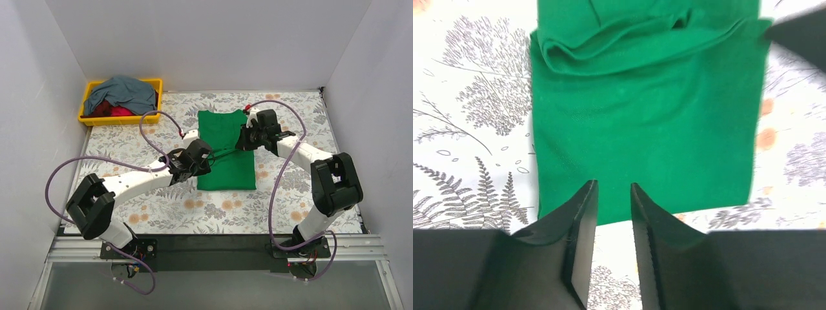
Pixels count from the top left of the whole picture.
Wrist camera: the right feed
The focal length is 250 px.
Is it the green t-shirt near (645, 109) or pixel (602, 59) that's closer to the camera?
pixel (602, 59)
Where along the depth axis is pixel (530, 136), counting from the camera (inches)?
8.4
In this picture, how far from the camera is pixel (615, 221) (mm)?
252
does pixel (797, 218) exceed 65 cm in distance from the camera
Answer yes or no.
No
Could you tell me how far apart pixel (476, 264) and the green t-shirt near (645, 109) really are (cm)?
21.4
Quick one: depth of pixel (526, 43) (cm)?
20.0
